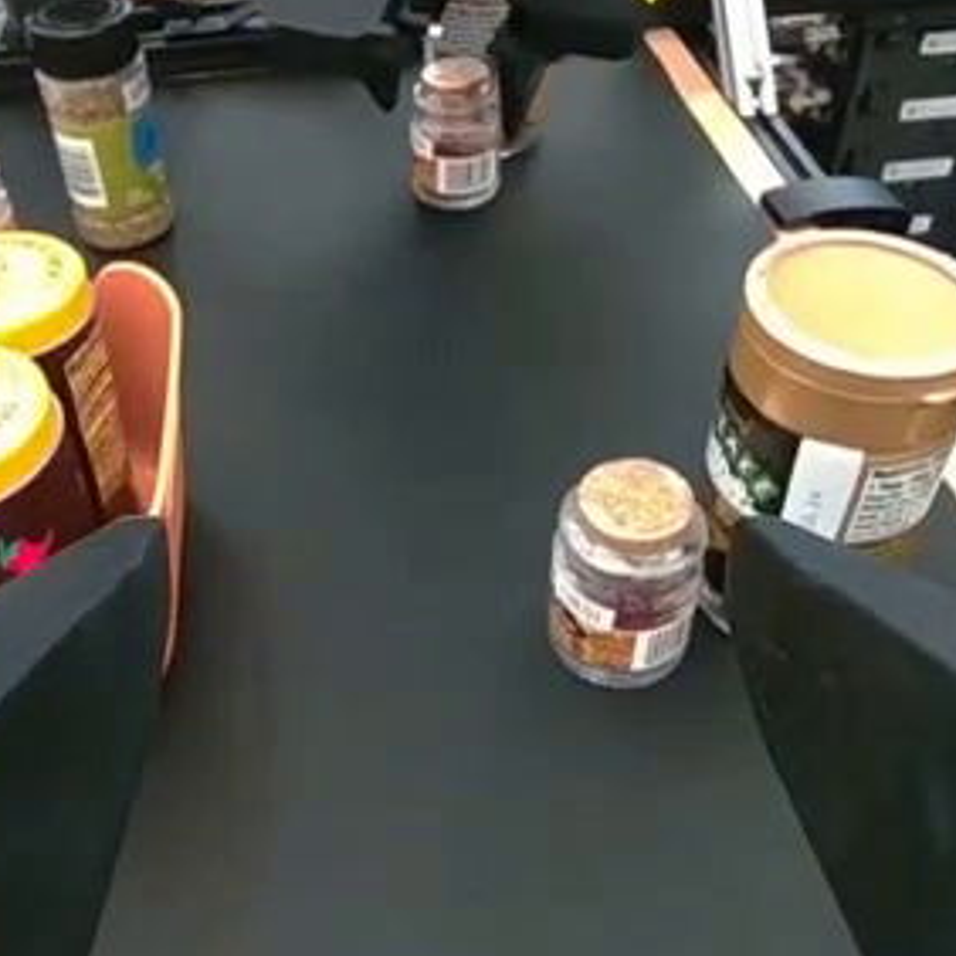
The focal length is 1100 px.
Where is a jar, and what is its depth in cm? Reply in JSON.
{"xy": [628, 513], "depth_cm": 28.8}
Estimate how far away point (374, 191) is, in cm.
52.5
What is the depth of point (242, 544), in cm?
36.8
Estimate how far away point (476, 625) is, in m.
0.337
